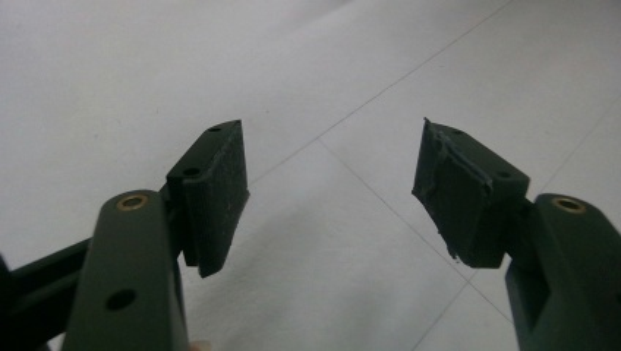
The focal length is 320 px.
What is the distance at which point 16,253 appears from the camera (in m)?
0.121

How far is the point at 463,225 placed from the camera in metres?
0.082

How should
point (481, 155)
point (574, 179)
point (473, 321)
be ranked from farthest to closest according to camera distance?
1. point (574, 179)
2. point (473, 321)
3. point (481, 155)

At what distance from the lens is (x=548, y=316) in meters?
0.057

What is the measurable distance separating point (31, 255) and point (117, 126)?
0.214 feet

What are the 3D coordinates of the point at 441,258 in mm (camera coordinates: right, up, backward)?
(55, -35, -132)

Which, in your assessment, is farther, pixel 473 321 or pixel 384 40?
pixel 384 40

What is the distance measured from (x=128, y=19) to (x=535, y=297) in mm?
238

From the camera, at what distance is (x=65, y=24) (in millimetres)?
188

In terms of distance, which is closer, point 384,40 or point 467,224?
point 467,224

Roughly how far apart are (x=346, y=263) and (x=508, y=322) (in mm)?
65

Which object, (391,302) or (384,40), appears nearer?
(391,302)

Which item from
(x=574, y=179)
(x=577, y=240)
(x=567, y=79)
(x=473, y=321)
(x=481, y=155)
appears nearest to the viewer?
(x=577, y=240)

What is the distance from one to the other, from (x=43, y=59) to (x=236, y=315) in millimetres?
175

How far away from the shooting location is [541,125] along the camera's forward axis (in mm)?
168

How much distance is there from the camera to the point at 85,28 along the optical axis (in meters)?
0.188

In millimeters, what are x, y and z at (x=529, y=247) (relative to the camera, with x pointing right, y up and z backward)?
(48, -16, -69)

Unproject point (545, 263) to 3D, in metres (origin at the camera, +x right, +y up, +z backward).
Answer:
(0.046, -0.017, -0.061)

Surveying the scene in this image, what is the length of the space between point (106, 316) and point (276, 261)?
0.262 ft

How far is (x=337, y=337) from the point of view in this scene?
0.114 metres

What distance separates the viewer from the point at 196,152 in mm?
85

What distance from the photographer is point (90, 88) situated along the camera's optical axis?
16.5 cm

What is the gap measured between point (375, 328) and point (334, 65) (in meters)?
0.139
